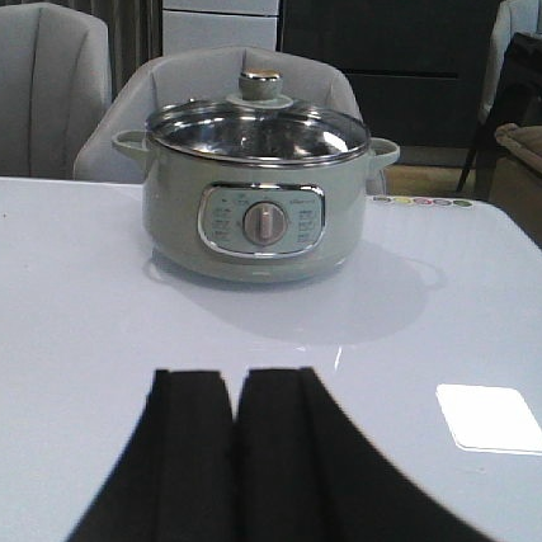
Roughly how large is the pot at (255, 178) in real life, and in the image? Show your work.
Real size ~ 24.9 cm
Edge pixels: (149, 232), (368, 135)
Size in pixels = sqrt((368 - 149)**2 + (232 - 135)**2) = 240 px
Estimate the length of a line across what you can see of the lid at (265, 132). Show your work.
Real size ~ 22.9 cm
Edge pixels: (149, 132), (367, 132)
Size in pixels = 367 - 149 = 218 px
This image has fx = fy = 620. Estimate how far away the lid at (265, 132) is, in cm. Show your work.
Depth = focal length * real size / size in pixels = 620 * 22.9 / 218 = 65.1 cm
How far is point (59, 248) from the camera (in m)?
0.702
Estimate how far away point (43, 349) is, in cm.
53.0
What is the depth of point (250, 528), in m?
0.082
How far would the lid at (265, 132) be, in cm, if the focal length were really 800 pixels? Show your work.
Depth = focal length * real size / size in pixels = 800 * 22.9 / 218 = 84.0 cm
